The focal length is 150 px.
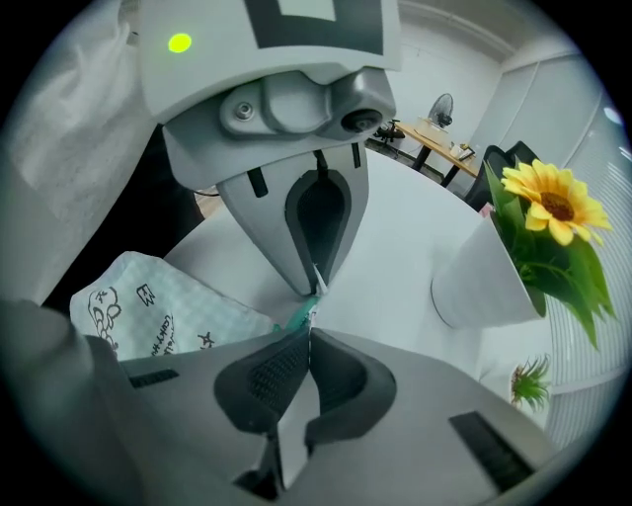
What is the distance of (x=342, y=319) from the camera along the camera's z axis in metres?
0.122

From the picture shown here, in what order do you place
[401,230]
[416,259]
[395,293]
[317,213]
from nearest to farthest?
[317,213]
[395,293]
[416,259]
[401,230]

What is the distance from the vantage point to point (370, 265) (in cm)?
15.5

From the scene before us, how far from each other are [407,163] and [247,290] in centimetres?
298.5

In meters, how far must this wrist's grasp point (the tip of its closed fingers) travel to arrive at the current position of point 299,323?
0.006

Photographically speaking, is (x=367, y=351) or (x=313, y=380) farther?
(x=313, y=380)

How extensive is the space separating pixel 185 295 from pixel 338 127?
0.151m

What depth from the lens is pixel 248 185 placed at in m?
0.071

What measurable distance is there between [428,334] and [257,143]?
20.6cm

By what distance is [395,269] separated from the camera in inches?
6.16

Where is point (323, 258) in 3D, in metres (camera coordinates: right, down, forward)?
(0.006, 0.003, 0.121)

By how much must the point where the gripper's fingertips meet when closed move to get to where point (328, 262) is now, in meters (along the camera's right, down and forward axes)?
(0.017, -0.047, 0.015)

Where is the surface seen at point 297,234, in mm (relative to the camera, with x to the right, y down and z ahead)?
(-13, -14, 100)

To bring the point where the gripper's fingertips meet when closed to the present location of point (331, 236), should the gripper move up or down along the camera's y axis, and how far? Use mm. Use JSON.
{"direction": "up", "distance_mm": 68}

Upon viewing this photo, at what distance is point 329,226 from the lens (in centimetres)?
11.4

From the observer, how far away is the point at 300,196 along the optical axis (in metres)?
0.092

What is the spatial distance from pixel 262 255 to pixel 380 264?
0.127 m

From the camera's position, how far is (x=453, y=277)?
0.114 m

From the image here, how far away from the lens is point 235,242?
149 millimetres

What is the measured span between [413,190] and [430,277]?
204 mm

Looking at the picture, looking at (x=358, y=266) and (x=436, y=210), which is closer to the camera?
(x=358, y=266)

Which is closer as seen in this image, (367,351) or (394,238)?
(367,351)

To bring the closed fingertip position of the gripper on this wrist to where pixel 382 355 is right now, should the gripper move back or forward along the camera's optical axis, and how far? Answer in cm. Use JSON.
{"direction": "back", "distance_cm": 5.9}

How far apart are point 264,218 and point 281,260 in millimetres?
32

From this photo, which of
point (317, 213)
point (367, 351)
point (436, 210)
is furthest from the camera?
point (436, 210)

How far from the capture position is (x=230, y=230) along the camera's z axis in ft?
0.515

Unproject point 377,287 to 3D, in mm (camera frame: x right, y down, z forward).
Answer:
(62, 32, 142)
